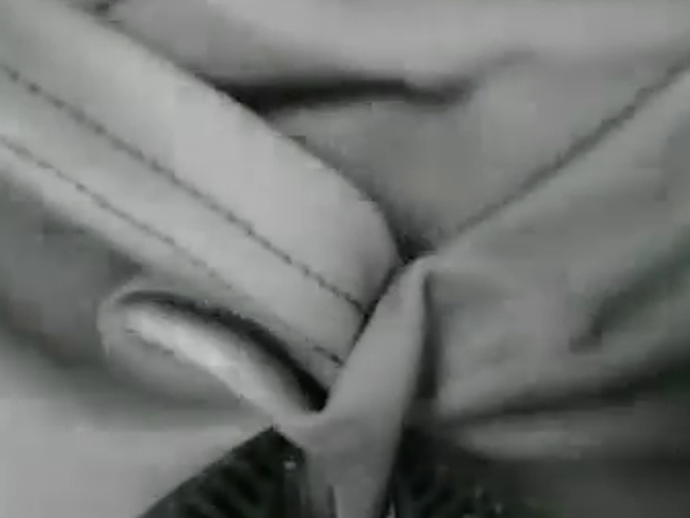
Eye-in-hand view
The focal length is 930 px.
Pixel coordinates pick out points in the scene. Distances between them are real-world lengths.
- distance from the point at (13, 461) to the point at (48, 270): 35 mm
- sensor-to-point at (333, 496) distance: 143 mm
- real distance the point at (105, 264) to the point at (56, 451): 35 mm
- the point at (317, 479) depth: 142 mm
